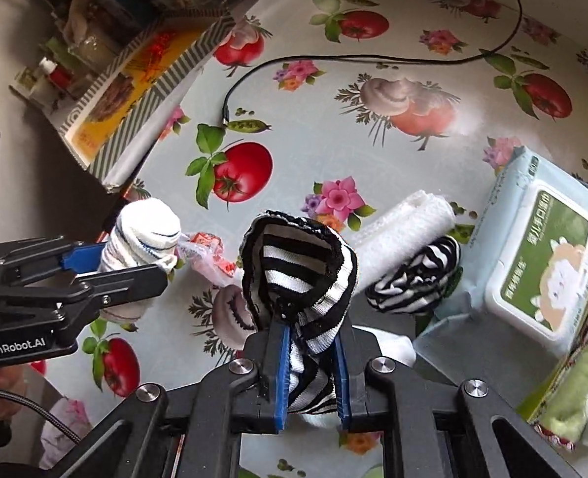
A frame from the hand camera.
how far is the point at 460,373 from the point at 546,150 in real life 22.4cm.
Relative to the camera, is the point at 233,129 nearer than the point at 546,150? No.
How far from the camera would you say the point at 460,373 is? 16.4cm.
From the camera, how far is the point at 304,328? 9.7cm.
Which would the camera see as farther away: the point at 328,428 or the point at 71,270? The point at 328,428.
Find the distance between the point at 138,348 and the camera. 27.5cm.
